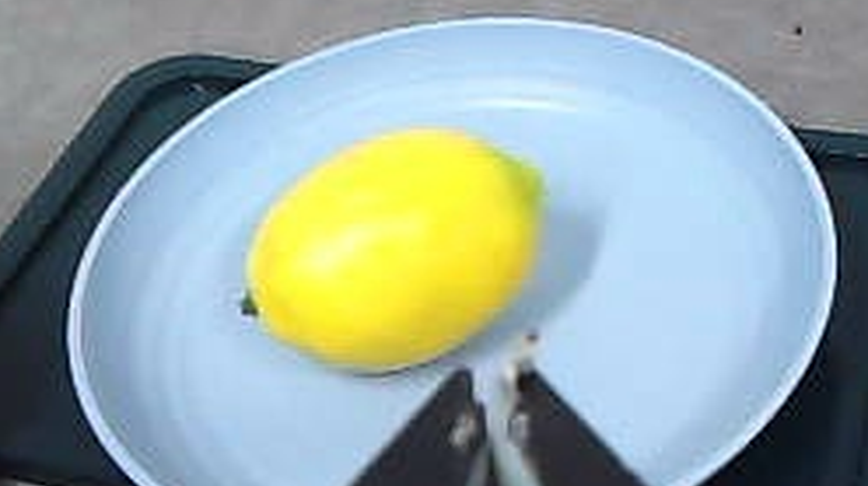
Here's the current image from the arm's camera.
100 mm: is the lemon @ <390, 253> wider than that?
No
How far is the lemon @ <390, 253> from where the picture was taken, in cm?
Somewhere near 38.0 cm.
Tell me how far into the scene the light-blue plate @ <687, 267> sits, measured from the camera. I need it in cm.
Its depth is about 42.5 cm.
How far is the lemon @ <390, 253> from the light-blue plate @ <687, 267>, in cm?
About 9.0 cm apart.
